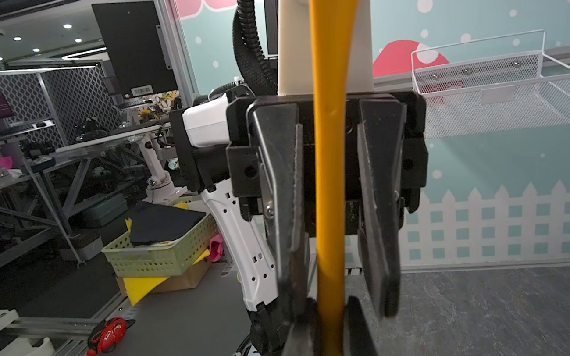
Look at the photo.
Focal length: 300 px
> So how far away from us is point (266, 158) in this picture in centimetres? Reply in plain English.
Approximately 11.1 cm.
> Report the depth value at point (418, 176). (Unit: centimetres) Reply in plain English.
The camera is 15.6 cm from point (418, 176).
> Where along the depth axis is point (516, 68), counting from the camera in centimetres? Reply in plain English.
It's about 50.6 cm away.
> How much further from the camera does point (248, 132) appear to be than point (386, 292) in centimetres? Reply in plain English.
Point (248, 132) is 6.7 cm farther back.
> Is point (556, 322) in front of point (521, 179), as seen from the camera?
Yep
> I'm wondering how far point (266, 158) is from point (386, 292). (Unit: centimetres) Reply in plain English.
Around 5.9 cm, point to point.
